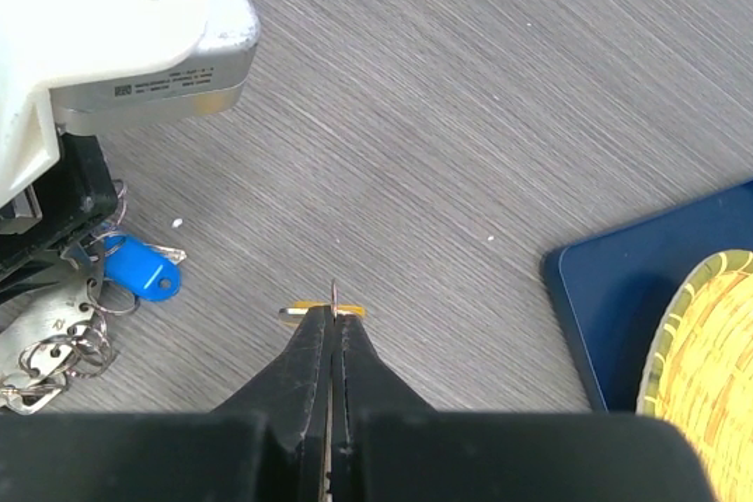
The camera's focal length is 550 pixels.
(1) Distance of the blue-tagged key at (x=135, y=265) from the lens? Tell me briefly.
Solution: Somewhere near 9.8 inches.
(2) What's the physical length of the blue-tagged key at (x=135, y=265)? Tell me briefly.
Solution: 1.4 inches end to end.
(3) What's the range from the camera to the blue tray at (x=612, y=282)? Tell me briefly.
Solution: Depth: 12.8 inches.
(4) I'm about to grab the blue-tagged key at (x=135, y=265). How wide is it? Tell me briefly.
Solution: 0.8 inches
